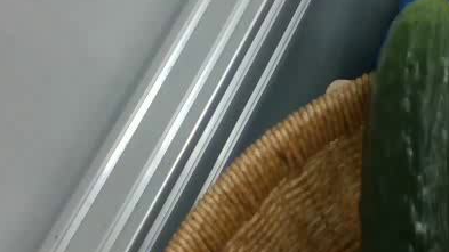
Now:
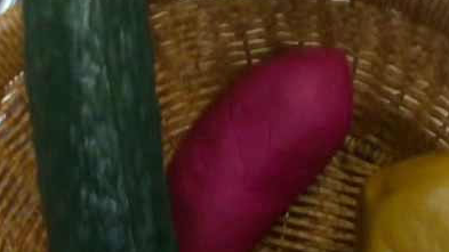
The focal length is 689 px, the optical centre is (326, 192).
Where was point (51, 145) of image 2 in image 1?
[388, 224]
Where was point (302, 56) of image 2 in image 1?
out of view
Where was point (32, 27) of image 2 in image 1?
[384, 116]
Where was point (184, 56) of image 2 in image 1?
out of view
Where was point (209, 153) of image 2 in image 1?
out of view
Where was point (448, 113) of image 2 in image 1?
out of view
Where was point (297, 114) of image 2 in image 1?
out of view
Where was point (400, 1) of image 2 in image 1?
out of view
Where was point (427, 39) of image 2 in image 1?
out of view
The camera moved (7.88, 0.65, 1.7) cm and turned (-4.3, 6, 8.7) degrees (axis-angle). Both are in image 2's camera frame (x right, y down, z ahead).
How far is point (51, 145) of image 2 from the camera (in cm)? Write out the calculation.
In image 1: (388, 224)
Lens distortion: small
Without the rotation = (388, 224) rotated by (4.3, -6, -8.7) degrees = (316, 168)
Disparity in x = 316 − 51 = 265 px
Pixels from centre = 316 − 326 = -10 px
Depth = (focal length × move right − pixels from centre × move ahead) ÷ disparity = (689 × 7.88 − (-10) × 1.7) ÷ 265 = (5429.32 − (-17)) ÷ 265 = 5446.32 ÷ 265 = 20.6 cm
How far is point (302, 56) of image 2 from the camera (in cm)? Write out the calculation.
In image 1: out of view, so can't triangulate
Estimated depth ≈ 24.8 cm
